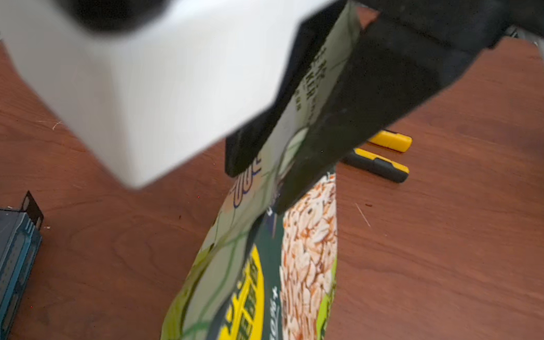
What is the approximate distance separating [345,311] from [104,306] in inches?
7.62

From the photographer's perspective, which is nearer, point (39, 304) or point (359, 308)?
point (39, 304)

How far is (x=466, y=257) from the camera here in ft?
1.190

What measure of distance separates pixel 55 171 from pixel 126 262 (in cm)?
12.4

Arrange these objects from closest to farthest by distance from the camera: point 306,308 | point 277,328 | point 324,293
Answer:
1. point 277,328
2. point 306,308
3. point 324,293

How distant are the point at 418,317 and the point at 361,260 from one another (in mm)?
54

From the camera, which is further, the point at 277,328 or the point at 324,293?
the point at 324,293

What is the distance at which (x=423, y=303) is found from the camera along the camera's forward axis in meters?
0.327

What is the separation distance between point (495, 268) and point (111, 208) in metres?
0.344

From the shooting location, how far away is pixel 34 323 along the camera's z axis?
0.241 m

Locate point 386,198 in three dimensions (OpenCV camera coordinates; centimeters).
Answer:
(10.5, 2.5, 38.2)

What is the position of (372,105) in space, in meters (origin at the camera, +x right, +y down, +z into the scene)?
(0.027, -0.018, 0.109)

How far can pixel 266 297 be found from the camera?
11.7 cm

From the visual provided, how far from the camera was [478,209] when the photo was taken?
39.8cm

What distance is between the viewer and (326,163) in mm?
129

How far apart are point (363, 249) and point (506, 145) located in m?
0.228

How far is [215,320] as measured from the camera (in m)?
0.082

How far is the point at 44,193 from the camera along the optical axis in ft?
0.990

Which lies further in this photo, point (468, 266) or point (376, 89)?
point (468, 266)

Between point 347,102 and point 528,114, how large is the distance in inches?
18.77

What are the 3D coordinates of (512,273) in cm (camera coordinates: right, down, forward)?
(19.6, 8.1, 36.2)

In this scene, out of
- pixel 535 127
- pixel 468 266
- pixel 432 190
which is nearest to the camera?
pixel 468 266

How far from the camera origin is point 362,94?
10.9 centimetres
